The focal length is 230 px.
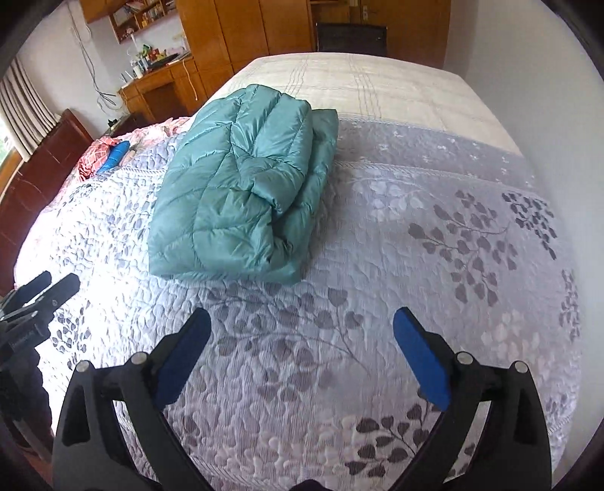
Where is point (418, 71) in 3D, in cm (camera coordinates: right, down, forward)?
(50.2, -76.7, 68.0)

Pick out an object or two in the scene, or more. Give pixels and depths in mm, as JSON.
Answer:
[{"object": "cream blanket", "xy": [358, 83], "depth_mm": 583}]

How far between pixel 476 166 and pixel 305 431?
1.863 feet

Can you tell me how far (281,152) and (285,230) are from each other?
0.075 m

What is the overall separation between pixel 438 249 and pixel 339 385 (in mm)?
229

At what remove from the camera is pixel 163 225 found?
7.58 inches

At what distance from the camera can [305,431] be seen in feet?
0.647

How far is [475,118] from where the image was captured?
0.488 metres

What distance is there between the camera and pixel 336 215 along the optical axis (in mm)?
331

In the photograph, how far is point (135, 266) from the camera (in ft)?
1.010

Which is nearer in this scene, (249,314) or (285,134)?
(285,134)

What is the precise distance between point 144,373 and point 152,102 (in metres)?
2.983

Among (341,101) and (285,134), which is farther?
(341,101)

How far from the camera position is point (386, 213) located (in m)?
0.330

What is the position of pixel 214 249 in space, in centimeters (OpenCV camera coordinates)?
(-7.0, -0.1, 17.5)

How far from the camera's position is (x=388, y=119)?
46.5cm

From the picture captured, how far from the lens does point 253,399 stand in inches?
8.56

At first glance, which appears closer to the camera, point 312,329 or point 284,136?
point 284,136
